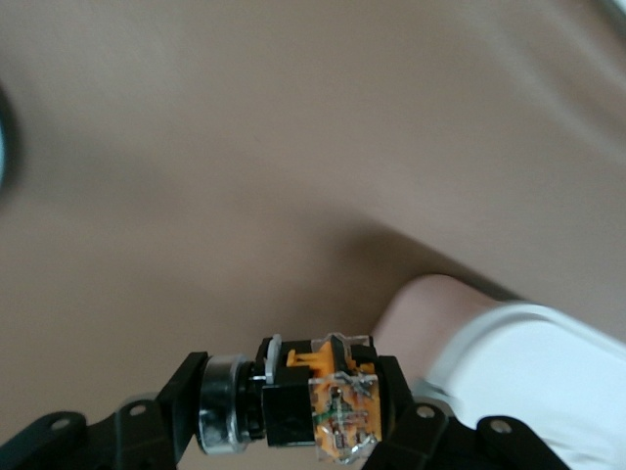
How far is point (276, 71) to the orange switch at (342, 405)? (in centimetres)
29.4 centimetres
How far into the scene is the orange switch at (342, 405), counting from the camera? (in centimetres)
12.9 centimetres
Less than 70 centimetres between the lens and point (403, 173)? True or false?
true
